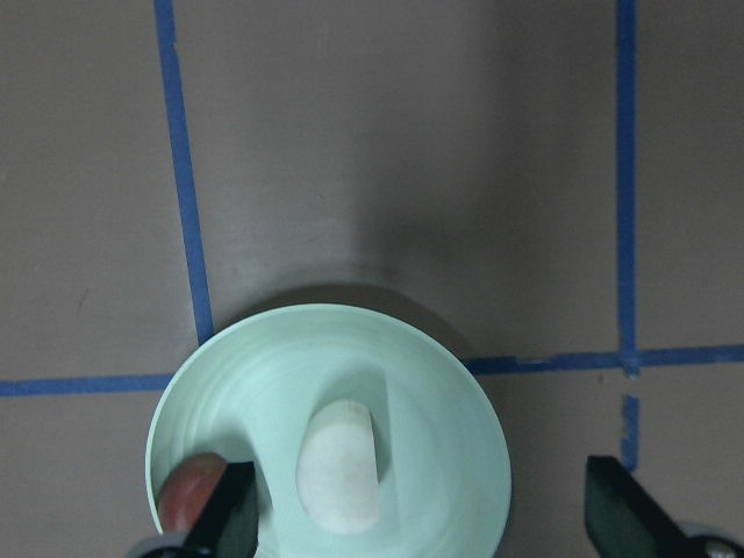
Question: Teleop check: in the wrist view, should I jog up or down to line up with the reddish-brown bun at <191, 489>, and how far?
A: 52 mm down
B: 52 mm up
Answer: A

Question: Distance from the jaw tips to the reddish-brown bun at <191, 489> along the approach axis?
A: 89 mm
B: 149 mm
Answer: A

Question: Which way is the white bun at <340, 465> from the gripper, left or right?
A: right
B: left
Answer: B

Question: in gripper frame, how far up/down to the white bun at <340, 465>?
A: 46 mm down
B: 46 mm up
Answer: A

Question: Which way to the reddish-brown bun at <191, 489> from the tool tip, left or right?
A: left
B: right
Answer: A

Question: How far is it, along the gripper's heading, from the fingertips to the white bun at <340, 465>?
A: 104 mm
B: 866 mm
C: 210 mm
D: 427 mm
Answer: A

